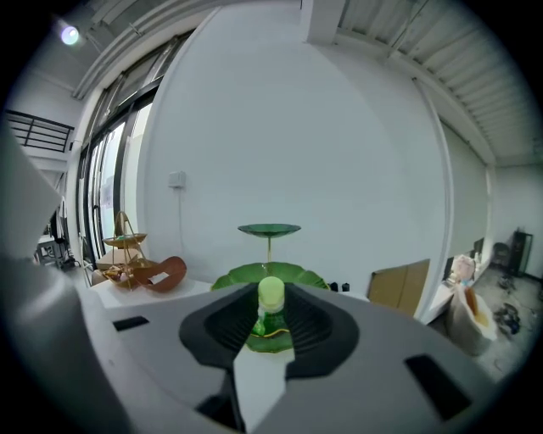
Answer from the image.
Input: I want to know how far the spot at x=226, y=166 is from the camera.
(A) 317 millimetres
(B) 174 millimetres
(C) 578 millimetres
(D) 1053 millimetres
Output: C
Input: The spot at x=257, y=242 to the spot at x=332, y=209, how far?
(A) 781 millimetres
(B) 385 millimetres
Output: B
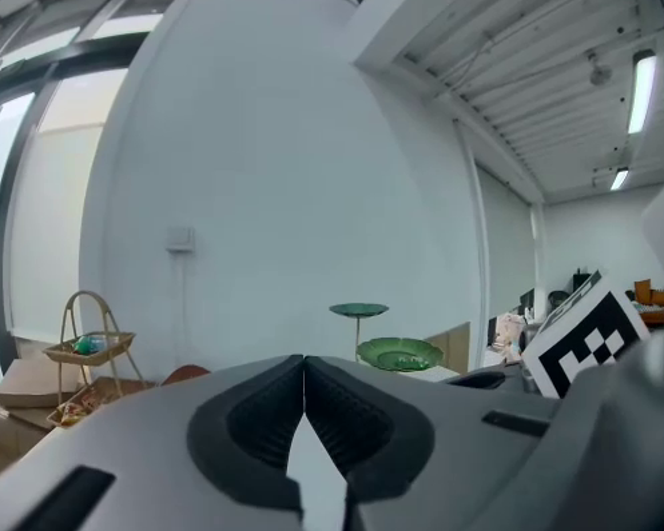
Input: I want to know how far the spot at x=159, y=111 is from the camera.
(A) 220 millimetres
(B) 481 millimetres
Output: B
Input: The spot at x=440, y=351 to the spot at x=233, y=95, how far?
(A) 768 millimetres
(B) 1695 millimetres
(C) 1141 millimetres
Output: C
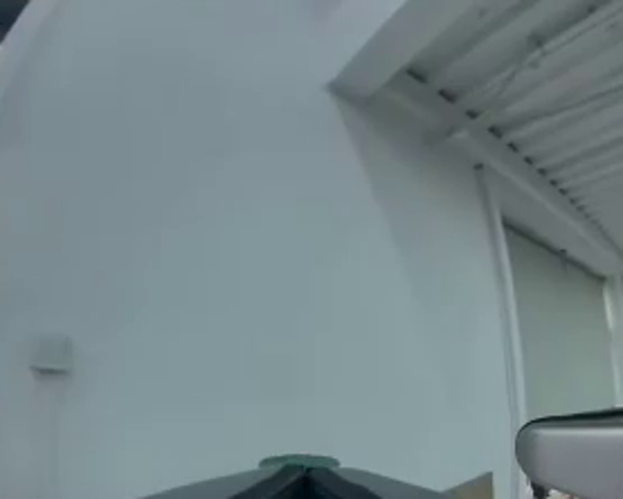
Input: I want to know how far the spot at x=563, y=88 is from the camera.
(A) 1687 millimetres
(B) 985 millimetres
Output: A
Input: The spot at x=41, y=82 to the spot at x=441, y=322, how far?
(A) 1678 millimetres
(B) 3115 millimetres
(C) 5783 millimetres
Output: A
